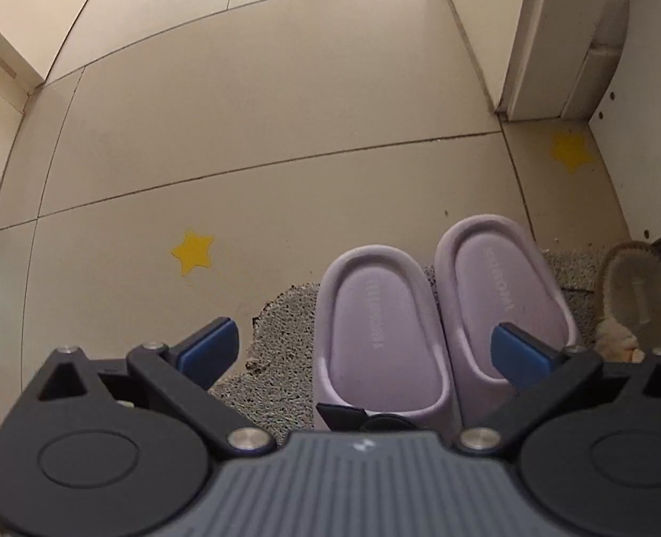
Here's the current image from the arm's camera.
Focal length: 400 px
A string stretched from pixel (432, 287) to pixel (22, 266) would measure 543 millimeters.
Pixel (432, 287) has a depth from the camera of 325 millimeters.
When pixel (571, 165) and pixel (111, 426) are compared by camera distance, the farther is pixel (571, 165).
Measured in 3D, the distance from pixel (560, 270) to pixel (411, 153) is 181 millimeters.
